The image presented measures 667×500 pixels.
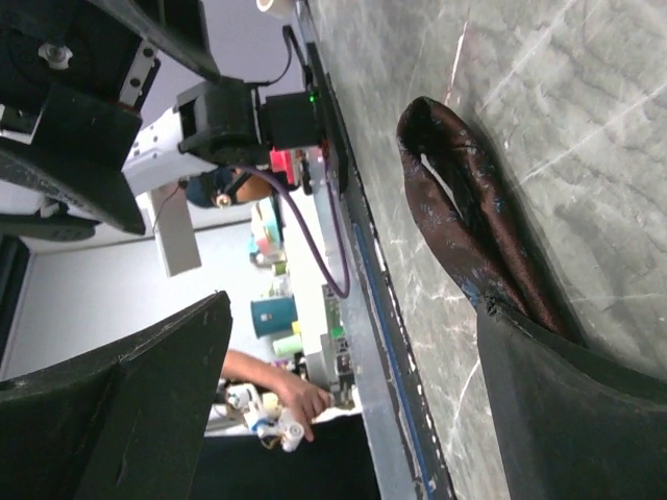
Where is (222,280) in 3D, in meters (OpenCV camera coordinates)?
(-0.817, 0.228, 3.445)

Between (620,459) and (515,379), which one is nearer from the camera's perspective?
(620,459)

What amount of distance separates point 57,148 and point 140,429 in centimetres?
24.1

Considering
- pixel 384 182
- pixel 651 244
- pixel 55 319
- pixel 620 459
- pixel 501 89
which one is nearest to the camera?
pixel 620 459

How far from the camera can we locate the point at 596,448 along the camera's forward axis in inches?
2.65

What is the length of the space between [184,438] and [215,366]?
2.6cm

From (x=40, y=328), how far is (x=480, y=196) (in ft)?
13.058

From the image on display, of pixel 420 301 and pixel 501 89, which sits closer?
pixel 501 89

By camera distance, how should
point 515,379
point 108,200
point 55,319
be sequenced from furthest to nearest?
point 55,319, point 108,200, point 515,379

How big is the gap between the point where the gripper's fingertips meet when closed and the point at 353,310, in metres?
0.478

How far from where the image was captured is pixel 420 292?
10.32 inches

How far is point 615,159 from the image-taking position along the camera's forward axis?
0.087 metres

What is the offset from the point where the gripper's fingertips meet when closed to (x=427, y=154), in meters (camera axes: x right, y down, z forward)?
(0.028, -0.052, 0.012)

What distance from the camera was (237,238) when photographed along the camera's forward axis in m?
3.632

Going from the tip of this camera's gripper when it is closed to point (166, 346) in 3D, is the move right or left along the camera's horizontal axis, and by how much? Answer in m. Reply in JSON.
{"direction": "left", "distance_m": 0.044}

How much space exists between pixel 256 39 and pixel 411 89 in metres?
0.602

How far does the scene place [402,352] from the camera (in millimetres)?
340

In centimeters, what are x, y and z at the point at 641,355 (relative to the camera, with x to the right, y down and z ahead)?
(6.5, 2.2, 8.9)

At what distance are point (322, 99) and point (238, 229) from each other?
327.1cm

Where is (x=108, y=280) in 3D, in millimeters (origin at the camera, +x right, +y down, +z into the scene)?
(-1699, 233, 3571)

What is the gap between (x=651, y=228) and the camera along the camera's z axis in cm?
8.1

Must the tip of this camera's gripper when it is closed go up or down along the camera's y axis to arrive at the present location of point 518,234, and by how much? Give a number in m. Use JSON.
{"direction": "up", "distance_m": 0.023}

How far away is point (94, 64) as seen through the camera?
273 mm

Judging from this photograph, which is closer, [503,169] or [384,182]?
[503,169]

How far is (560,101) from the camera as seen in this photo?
0.102m

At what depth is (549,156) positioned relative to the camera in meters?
0.110

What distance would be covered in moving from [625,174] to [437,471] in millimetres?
265
